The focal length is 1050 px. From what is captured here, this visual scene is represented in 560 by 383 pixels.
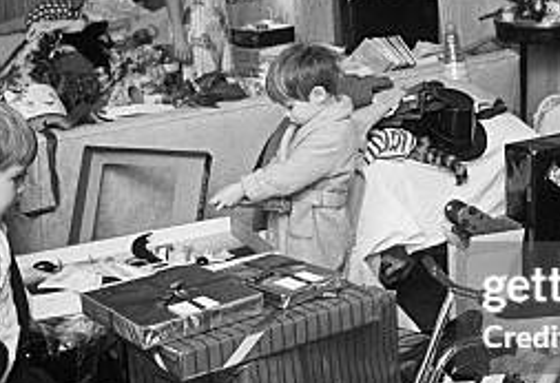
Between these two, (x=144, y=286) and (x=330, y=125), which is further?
(x=330, y=125)

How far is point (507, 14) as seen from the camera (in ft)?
16.1

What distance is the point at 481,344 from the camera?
8.74ft

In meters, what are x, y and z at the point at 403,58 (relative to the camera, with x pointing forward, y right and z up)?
(4.56, 0.55, 0.59)

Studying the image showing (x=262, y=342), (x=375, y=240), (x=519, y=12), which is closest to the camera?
(x=262, y=342)

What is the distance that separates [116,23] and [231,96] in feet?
3.76

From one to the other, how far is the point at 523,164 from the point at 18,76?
206 centimetres

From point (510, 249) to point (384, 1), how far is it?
3.43 meters

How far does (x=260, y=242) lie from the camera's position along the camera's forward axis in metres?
2.77

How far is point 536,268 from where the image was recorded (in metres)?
2.31

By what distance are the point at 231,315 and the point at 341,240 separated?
1.00 m

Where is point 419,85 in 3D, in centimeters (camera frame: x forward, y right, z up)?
(377, 51, 39)

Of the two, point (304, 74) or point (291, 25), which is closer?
point (304, 74)

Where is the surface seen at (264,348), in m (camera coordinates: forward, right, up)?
(2.07, -0.03, -0.31)

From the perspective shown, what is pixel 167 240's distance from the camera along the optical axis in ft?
9.24

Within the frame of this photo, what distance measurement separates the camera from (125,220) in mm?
3323

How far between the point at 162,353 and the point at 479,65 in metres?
2.98

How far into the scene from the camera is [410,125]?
3.48 m

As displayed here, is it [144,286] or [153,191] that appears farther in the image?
[153,191]

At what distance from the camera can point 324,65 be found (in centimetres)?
292

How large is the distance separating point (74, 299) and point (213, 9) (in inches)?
93.5

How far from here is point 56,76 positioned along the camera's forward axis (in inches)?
151

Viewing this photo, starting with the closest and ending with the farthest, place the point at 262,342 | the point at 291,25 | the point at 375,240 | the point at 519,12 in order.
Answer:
1. the point at 262,342
2. the point at 375,240
3. the point at 519,12
4. the point at 291,25
